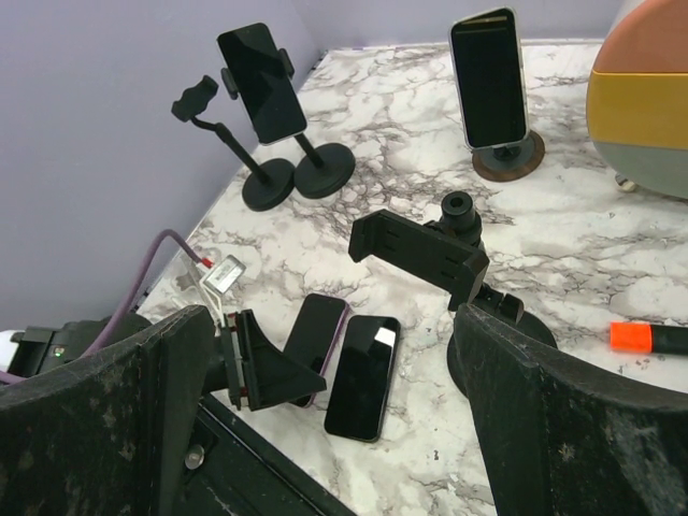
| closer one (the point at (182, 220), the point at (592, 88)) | The point at (592, 88). |
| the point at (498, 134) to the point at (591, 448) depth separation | 45 cm. |
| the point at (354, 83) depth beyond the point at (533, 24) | 17 cm. |
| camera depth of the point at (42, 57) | 61 cm. |
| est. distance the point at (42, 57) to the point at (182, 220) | 34 cm. |
